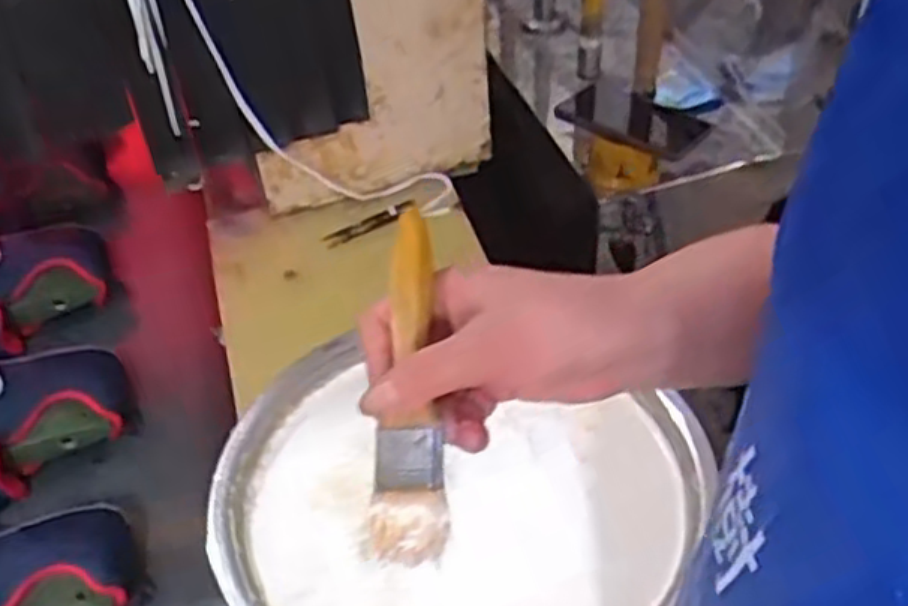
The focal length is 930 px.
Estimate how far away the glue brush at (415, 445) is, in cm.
41.3
